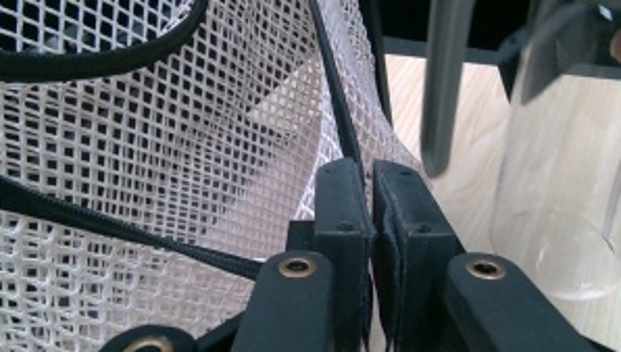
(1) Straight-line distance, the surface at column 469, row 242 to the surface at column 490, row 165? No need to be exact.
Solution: approx. 0.10 m
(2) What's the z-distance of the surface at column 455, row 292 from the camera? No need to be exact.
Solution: approx. 0.07 m
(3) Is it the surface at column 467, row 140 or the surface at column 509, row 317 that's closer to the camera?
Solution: the surface at column 509, row 317
